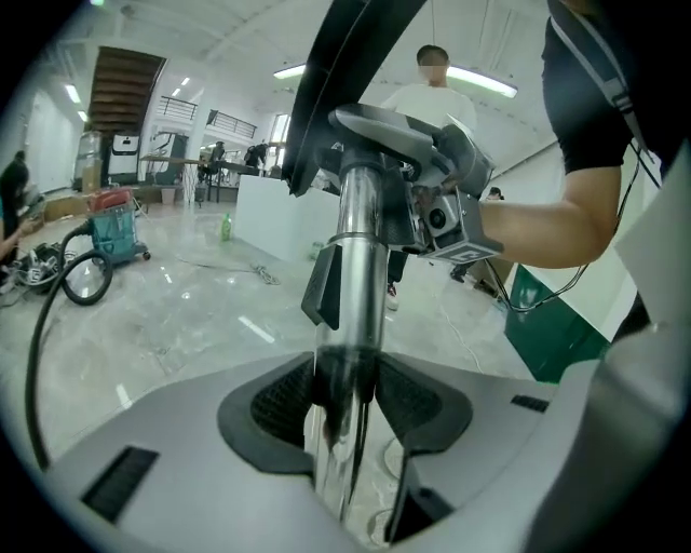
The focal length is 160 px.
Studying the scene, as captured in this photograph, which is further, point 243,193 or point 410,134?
point 243,193

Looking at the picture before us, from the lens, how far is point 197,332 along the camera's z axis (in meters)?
0.445

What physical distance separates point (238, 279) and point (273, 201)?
2.021ft

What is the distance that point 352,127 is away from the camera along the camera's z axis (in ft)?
0.310

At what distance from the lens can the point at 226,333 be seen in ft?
1.632

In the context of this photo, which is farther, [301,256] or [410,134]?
[301,256]

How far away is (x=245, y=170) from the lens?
281.8 centimetres

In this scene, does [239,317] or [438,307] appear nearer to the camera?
[239,317]

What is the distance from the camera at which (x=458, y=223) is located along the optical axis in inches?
4.48

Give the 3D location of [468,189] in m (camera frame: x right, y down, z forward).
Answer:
(0.106, -0.073, 0.113)

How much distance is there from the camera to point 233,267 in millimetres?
892

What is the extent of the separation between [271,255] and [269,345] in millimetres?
835

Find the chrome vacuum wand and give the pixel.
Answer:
(358,270)

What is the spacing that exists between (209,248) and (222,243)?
0.155 metres

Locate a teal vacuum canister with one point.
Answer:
(113, 231)

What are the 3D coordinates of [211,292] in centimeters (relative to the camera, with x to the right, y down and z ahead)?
(-63.4, 8.5, 64.2)

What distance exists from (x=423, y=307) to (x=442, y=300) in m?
0.375

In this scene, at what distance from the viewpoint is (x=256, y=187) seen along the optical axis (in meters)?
1.094

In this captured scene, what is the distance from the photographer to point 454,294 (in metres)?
1.647
